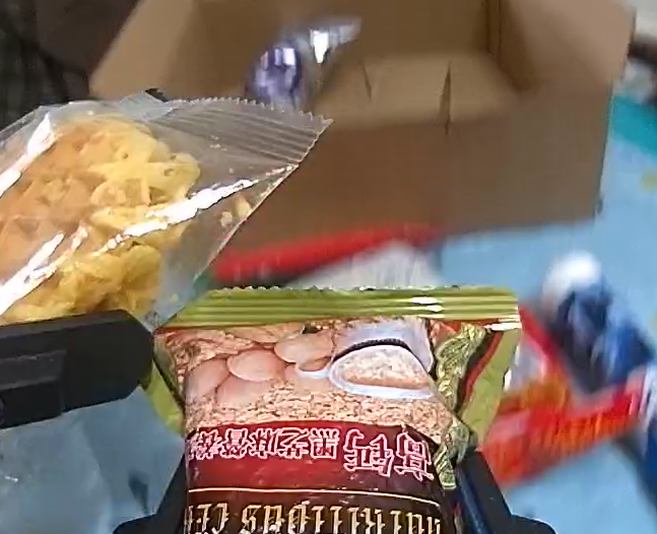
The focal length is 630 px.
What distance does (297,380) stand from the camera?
0.10m

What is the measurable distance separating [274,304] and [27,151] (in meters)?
0.08

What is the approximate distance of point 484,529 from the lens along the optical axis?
85 millimetres

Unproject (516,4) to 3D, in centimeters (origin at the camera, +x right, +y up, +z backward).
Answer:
(13.4, 19.0, -40.7)

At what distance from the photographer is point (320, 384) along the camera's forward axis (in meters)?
0.10

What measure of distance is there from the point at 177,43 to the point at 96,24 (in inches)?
21.43

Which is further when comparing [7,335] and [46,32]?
[46,32]

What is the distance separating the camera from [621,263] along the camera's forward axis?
304mm

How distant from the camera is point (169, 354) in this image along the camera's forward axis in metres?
0.12

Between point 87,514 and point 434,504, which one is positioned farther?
point 87,514

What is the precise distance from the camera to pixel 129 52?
1.057 ft

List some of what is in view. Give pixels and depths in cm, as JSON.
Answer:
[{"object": "cereal packet", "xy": [328, 502], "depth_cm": 8.4}]

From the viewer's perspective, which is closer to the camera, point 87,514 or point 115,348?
point 115,348

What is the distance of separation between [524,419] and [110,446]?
175 mm

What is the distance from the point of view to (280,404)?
0.10 m

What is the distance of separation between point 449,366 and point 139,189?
0.234ft

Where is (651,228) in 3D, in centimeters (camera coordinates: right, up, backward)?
(18.3, 2.3, -32.2)

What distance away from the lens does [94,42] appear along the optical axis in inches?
32.47
